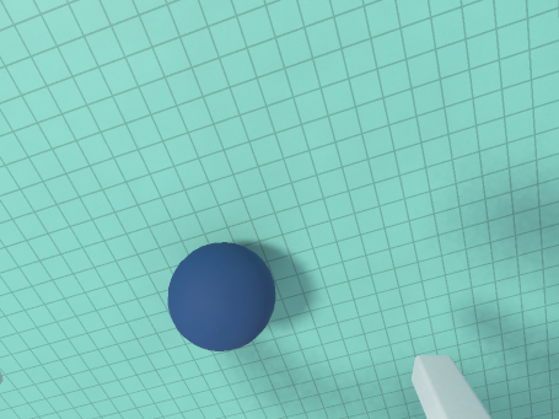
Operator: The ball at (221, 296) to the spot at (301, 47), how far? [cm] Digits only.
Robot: 8.7
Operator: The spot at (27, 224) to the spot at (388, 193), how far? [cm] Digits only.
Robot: 14.4
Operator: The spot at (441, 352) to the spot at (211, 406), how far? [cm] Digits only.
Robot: 11.6
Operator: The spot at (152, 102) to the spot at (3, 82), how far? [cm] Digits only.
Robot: 5.1
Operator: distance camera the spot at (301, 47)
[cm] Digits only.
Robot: 13.1
